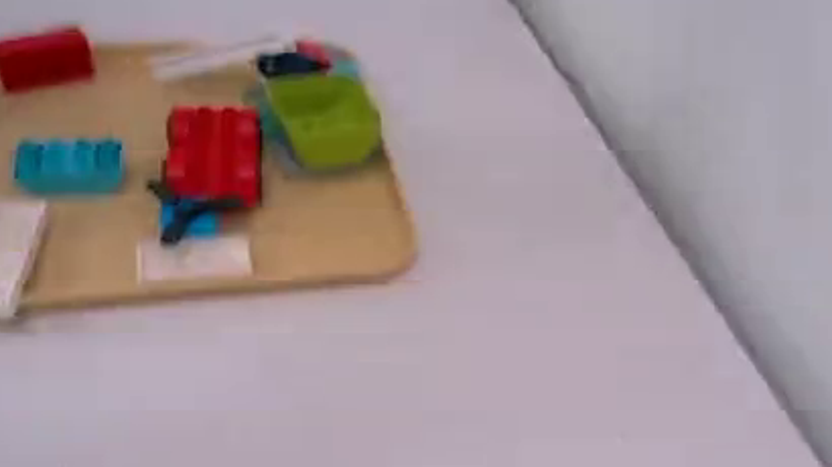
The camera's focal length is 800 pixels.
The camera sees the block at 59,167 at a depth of 49.4 cm.
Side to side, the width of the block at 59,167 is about 3.4 cm.
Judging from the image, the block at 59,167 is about 6.5 cm long.
